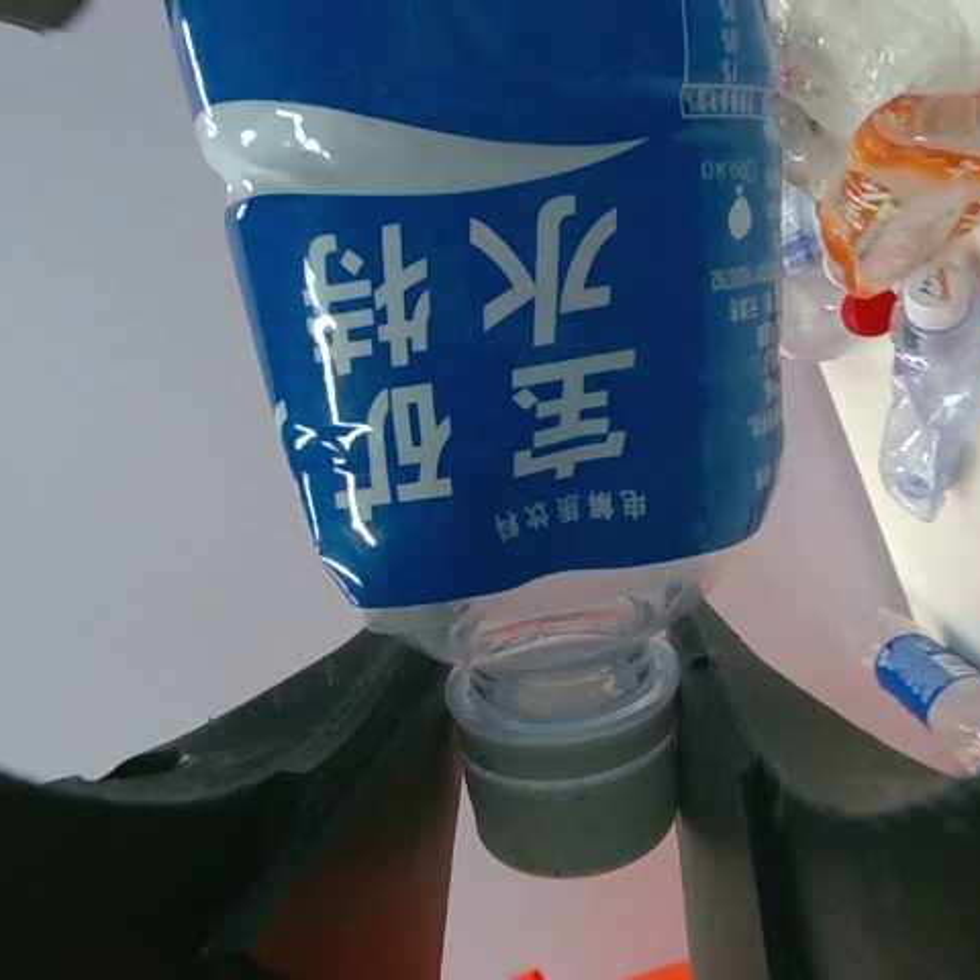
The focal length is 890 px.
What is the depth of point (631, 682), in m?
0.103
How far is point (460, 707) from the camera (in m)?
0.105
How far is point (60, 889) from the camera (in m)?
0.041
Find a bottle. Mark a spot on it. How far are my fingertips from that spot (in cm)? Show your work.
Where the fingertips would meet: at (564, 601), depth ~ 14.9 cm
Bottle: at (507, 162), depth ~ 7.6 cm
Forward = object depth - fingertip depth = 7.6 - 14.9 = -7.3 cm
Right of the fingertips ~ -0.3 cm
Down from the fingertips ~ -4.6 cm
Straight-line distance = sqrt(forward**2 + right**2 + down**2) = sqrt((-7.3)**2 + (-0.3)**2 + (-4.6)**2) = 8.6 cm
